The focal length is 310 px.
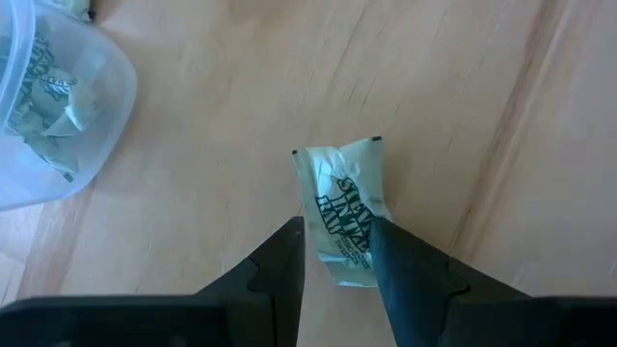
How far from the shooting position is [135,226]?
0.401 ft

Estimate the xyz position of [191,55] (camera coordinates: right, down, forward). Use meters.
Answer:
(-0.044, -0.045, 0.114)

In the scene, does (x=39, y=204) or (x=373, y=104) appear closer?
(x=373, y=104)

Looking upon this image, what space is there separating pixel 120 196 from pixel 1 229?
63 mm

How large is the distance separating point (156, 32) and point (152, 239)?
3.11 inches

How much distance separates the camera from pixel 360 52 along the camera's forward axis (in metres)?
0.10

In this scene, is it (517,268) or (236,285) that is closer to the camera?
(236,285)

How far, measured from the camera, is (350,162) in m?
0.10

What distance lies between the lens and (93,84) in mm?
121

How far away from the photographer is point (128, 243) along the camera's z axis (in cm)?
12.3

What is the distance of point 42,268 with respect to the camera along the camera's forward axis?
5.22 inches

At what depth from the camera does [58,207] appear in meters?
0.13

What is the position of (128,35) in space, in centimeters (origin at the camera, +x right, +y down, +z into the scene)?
(-7.0, -5.4, 11.9)

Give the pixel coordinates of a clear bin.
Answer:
(106, 87)

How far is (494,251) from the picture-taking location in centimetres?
9.7

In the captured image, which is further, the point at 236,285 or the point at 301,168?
the point at 301,168

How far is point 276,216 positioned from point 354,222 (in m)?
0.03

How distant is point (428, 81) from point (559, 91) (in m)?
0.04
